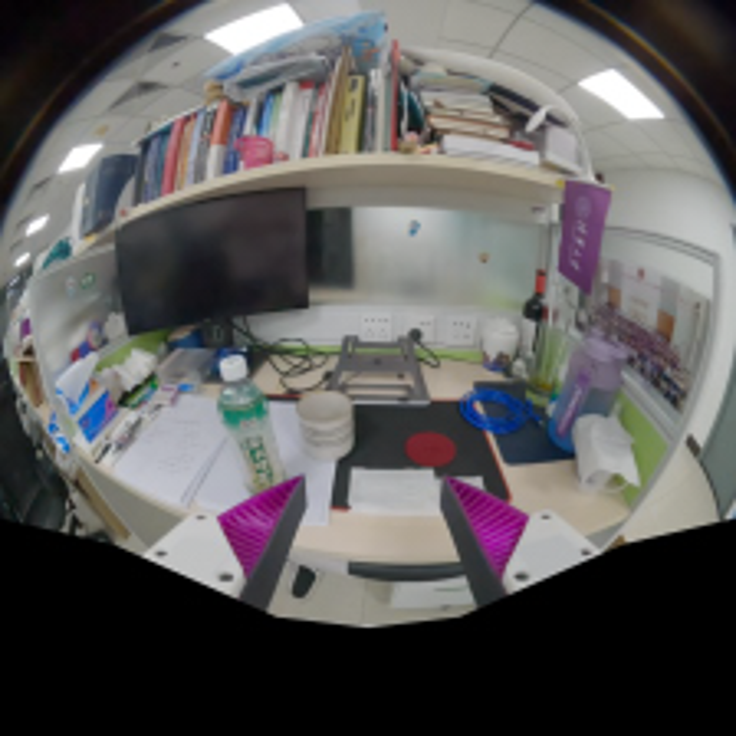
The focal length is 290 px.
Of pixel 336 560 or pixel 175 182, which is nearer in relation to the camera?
pixel 336 560

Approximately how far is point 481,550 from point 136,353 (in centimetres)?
85.6

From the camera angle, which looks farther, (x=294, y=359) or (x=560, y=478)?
(x=294, y=359)

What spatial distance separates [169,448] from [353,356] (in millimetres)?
488

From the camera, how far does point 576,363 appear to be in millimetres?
390

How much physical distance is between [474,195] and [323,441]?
663mm

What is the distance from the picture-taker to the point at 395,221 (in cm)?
66.3

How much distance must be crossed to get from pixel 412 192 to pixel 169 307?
692 mm

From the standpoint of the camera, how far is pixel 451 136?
0.353 metres

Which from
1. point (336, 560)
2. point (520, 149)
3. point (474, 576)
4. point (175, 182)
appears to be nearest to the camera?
point (474, 576)

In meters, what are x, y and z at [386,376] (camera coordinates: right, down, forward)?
(0.042, 0.023, 0.706)

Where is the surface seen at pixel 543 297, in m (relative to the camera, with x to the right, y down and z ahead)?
(0.463, -0.184, 0.645)

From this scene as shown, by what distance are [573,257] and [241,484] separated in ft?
2.238

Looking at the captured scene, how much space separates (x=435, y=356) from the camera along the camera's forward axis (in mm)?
726

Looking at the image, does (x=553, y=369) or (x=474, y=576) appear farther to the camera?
(x=553, y=369)

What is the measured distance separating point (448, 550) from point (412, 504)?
89 mm

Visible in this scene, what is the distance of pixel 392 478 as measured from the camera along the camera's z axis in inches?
16.40

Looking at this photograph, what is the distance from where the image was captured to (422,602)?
2.187 feet

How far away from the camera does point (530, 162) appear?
13.65 inches

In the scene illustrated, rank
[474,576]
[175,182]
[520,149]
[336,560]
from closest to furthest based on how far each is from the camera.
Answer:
[474,576] → [336,560] → [520,149] → [175,182]

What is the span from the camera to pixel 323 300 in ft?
2.552

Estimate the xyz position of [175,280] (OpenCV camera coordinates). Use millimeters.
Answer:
(-495, -220, 589)

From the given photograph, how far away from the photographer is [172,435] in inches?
18.68
